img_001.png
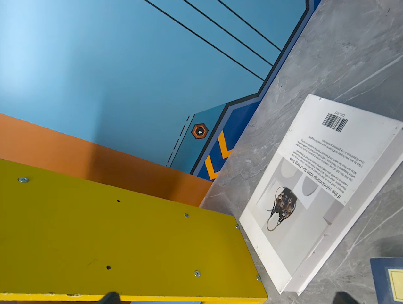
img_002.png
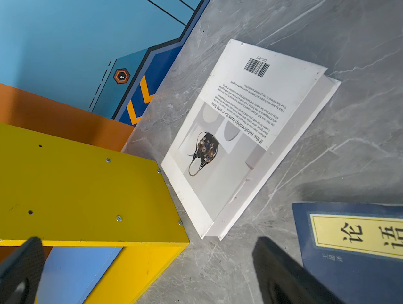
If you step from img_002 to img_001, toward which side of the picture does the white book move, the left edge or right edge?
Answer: Right edge.
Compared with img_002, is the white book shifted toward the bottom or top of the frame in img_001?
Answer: Bottom.
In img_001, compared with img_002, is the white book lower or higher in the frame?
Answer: Lower.
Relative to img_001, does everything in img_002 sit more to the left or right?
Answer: Left.
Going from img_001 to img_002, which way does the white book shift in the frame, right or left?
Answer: Left.
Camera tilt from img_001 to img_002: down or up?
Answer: Down.
